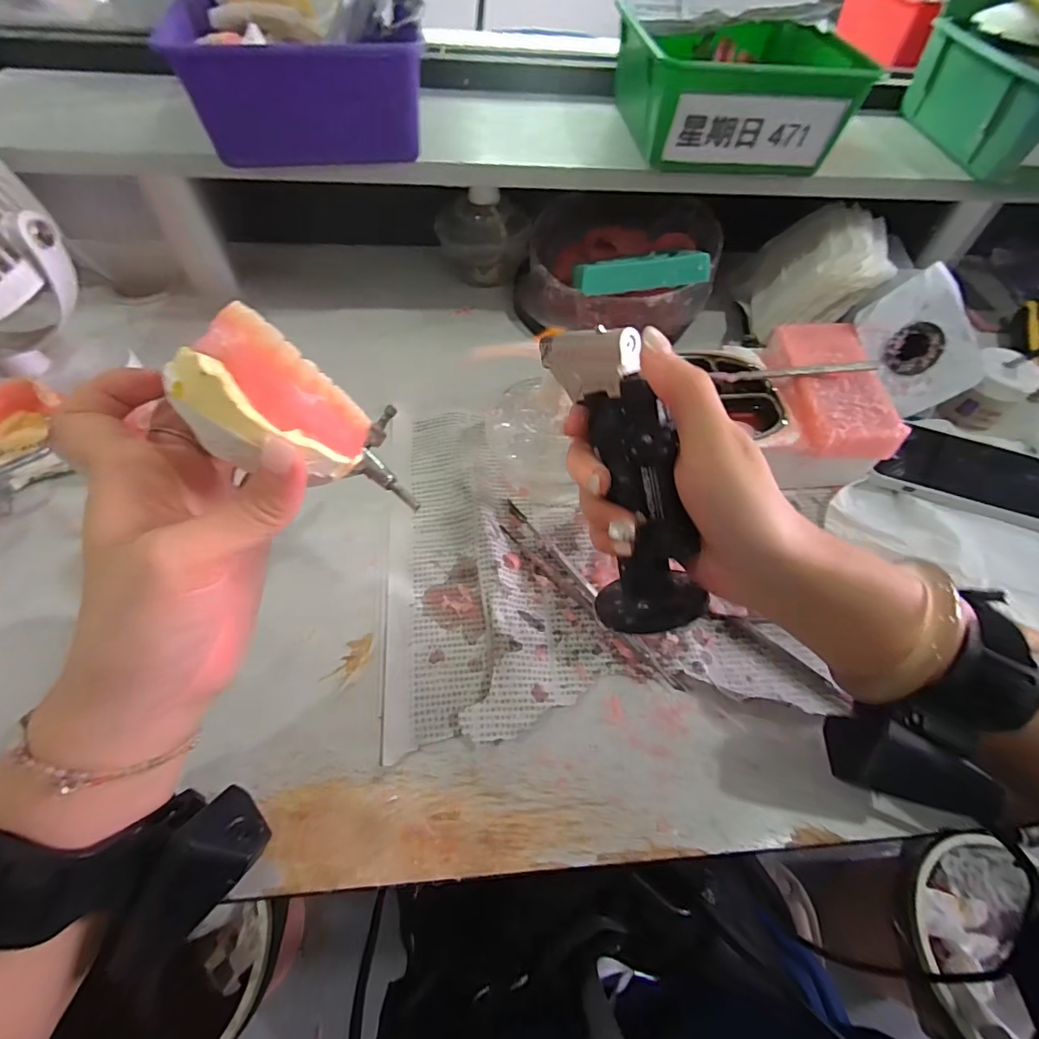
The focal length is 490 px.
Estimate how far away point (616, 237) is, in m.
0.45
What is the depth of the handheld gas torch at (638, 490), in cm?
24.7
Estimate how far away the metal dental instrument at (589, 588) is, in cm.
32.3
